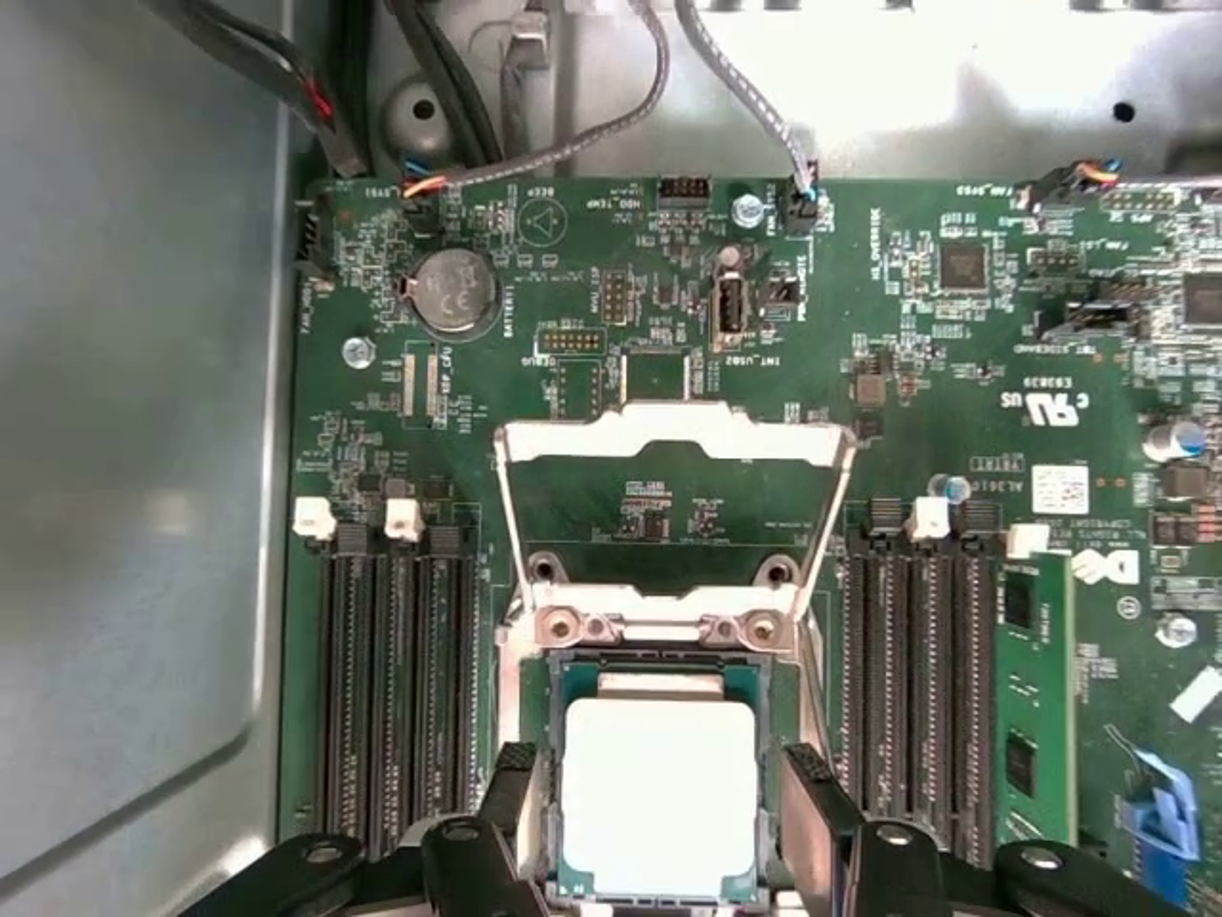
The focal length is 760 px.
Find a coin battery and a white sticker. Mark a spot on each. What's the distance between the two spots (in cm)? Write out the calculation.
Coin battery: pixel (455, 291), depth ≈ 17.8 cm
White sticker: pixel (1056, 488), depth ≈ 17.8 cm
Difference in the image plane ≈ 15.0 cm
Depth difference = 17.8 - 17.8 = 0.0 cm
Distance = √(difference in the image plane² + depth difference²) = √(15.0² + 0.0²) = 15.0 cm
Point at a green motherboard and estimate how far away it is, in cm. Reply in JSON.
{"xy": [631, 249], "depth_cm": 18.5}
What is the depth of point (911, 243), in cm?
18.3
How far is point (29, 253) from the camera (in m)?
0.108
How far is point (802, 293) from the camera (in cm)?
18.3
